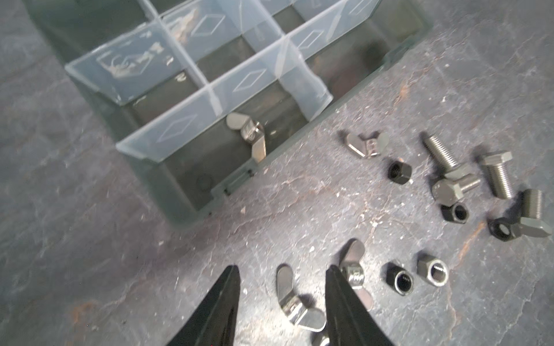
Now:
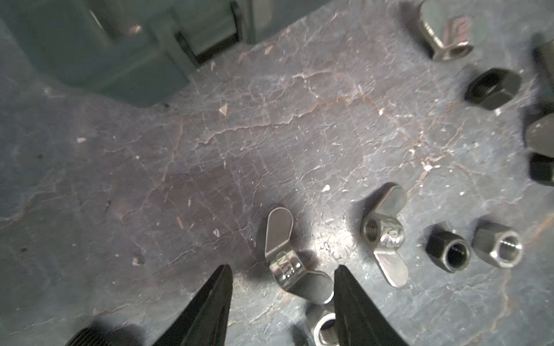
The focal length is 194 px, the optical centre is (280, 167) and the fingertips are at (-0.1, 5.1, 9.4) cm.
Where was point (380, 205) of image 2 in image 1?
[347, 255]
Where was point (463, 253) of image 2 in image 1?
[408, 280]
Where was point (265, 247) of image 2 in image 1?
[277, 296]
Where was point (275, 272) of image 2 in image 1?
[286, 313]
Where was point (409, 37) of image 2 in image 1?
[346, 149]
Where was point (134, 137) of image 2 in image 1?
[192, 236]
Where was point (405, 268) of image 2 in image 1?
[370, 297]
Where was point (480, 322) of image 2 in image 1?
[439, 332]
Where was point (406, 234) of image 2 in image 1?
[369, 272]
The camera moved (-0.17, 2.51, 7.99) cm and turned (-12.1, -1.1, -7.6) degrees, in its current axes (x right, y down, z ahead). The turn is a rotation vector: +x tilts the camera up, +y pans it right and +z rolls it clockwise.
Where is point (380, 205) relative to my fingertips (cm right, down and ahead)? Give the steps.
In image 1: (347, 255)
Lens distortion: small
With the camera's turn undone = (347, 255) rotated by (12.1, 1.1, 7.6) degrees = (337, 217)
Shift in x = 337 - 380 = -43 px
Pixels from centre = 337 - 280 = 57 px
Depth = (focal length · move right - pixels from centre · move ahead) / shift = (194 · (-0.17) - 57 · 7.99) / (-43) = (-32.98 - 455.43) / (-43) = -488.41 / (-43) = 11.4 cm
Right of the camera = (x - centre x) · depth / focal length = (380 - 280) · 11.4 / 194 = 5.9 cm
Down from the camera = (y - centre y) · depth / focal length = (205 - 167) · 11.4 / 194 = 2.2 cm
Offset = (right, down, depth) - fingertips = (5.9, 2.2, 11.4) - (-0.1, 5.1, 9.4) = (6.0, -2.9, 2.0) cm
Between the fingers? no
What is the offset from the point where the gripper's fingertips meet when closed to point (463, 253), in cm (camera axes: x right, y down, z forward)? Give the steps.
In image 1: (408, 280)
Lens distortion: small
With the camera's turn undone = (408, 280) rotated by (12.1, 1.1, 7.6) degrees = (388, 246)
Shift in x = 388 - 463 = -75 px
Pixels from centre = 388 - 280 = 108 px
Depth = (focal length · move right - pixels from centre · move ahead) / shift = (194 · (-0.17) - 108 · 7.99) / (-75) = (-32.98 - 862.92) / (-75) = -895.9 / (-75) = 11.9 cm
Right of the camera ≈ 11.3 cm
Down from the camera ≈ 5.0 cm
Offset = (right, down, depth) - fingertips = (11.3, 5.0, 11.9) - (-0.1, 5.1, 9.4) = (11.4, -0.1, 2.5) cm
Between the fingers? no
